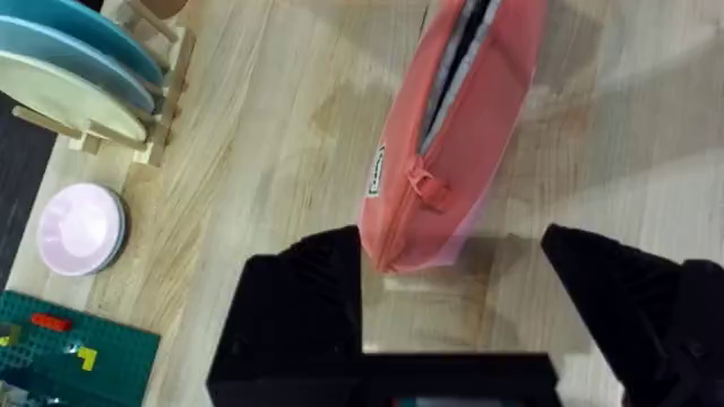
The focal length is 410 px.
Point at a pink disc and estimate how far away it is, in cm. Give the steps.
Pixel: (82, 227)
Opposite edges: (80, 184), (80, 275)
Size in the image = 275 − 184 = 91 px
Actual size ≈ 7.7 cm
Distance = focal length × actual size ÷ size in the image = 410 × 7.7 ÷ 91 = 34.7 cm
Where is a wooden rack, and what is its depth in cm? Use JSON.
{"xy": [179, 52], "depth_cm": 36.1}
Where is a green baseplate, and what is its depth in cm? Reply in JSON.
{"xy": [41, 362], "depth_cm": 34.6}
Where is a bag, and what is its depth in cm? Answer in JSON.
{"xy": [468, 78], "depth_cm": 22.6}
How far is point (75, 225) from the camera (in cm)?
35.8
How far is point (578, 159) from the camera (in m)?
0.300
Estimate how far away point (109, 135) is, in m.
0.315
